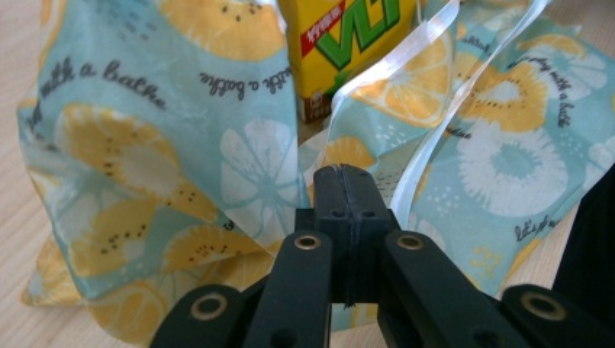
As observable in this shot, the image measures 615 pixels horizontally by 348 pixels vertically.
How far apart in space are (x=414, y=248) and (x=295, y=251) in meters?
0.026

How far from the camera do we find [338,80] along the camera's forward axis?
18.8cm

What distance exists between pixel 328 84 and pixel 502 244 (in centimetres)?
12.2

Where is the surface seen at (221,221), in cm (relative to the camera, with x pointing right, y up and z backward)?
(-3.2, -1.7, -11.7)

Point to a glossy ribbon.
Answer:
(428, 137)

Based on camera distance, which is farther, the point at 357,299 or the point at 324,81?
the point at 324,81

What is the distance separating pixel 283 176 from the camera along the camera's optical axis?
96 mm

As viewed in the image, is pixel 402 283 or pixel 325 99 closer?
pixel 402 283

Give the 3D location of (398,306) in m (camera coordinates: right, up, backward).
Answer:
(0.020, -0.030, -0.071)

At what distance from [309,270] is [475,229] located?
0.116 metres

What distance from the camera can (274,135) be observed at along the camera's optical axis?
9.1 cm

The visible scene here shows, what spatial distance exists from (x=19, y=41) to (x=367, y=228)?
1.033ft

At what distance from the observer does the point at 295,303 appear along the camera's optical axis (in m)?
0.055

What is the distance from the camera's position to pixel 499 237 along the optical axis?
0.147m

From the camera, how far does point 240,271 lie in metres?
0.155

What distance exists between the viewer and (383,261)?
0.073 metres

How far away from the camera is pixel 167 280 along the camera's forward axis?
4.38 inches
